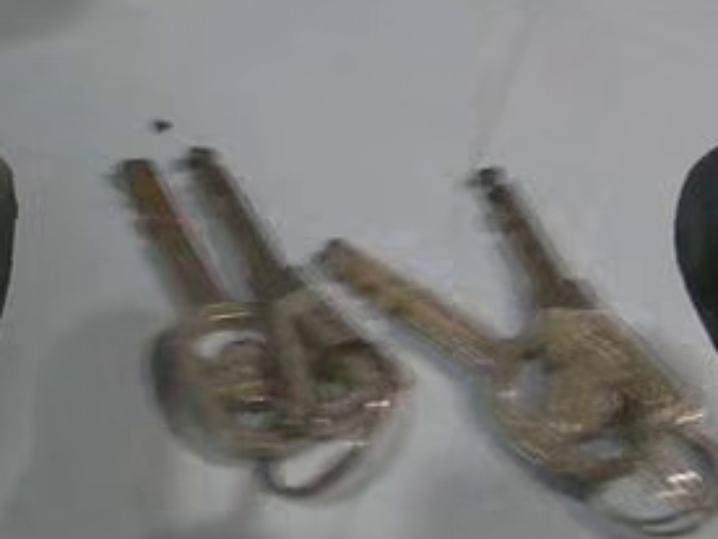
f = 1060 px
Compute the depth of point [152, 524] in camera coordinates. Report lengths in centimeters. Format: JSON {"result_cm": 13.5}
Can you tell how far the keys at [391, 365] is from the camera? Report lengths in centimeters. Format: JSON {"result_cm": 15.7}
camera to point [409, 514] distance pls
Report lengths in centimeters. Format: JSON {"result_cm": 14.6}
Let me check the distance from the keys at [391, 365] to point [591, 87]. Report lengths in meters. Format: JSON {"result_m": 0.103}
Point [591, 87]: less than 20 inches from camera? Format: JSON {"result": true}
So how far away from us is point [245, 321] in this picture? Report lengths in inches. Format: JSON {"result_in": 6.2}
